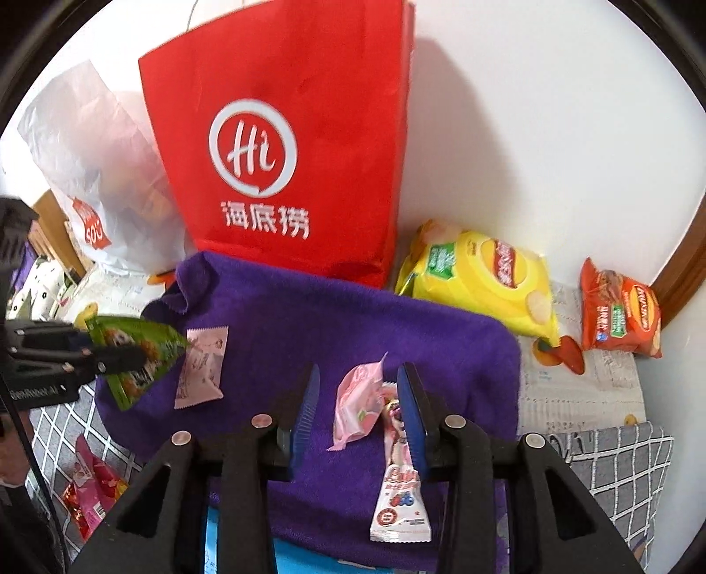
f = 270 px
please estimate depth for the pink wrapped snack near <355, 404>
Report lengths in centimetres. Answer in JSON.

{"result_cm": 16.7}

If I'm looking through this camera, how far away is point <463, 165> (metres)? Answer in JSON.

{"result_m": 0.244}

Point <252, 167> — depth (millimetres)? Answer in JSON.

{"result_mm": 183}

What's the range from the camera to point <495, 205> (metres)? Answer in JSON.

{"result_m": 0.268}

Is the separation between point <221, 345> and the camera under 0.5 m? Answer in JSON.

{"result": true}

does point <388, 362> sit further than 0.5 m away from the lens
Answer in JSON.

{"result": false}

